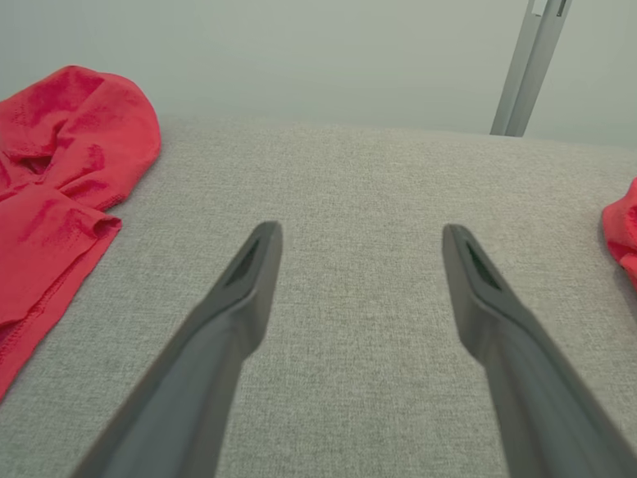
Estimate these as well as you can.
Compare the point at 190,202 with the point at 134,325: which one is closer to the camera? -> point at 134,325
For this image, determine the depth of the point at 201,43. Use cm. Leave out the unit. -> 68.4
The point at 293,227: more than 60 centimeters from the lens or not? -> no
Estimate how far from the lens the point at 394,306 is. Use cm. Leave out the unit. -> 23.7
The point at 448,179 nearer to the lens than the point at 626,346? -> no
